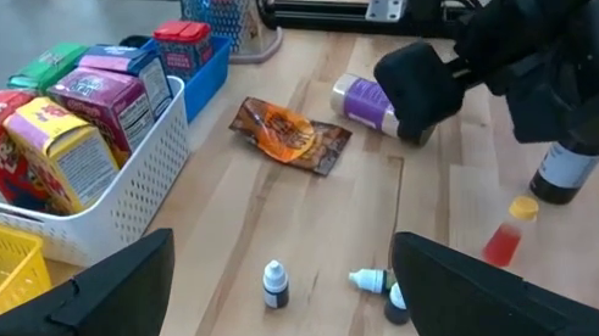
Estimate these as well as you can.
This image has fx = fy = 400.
[request] Is the white bin @ (87, 235) neither right of the centre nor in the exact middle of the photo?
1) yes
2) no
[reply] 1
[request] Which side of the tall dark bottle @ (571, 157) needs a block so the orange-brown packet @ (300, 141) can't slide sideways into it, left or right, from the camera's view?
1) right
2) left
[reply] 2
[request] Could a small rightward step, from the camera's view, help line the gripper up with the tall dark bottle @ (571, 157)?
1) yes
2) no
[reply] 1
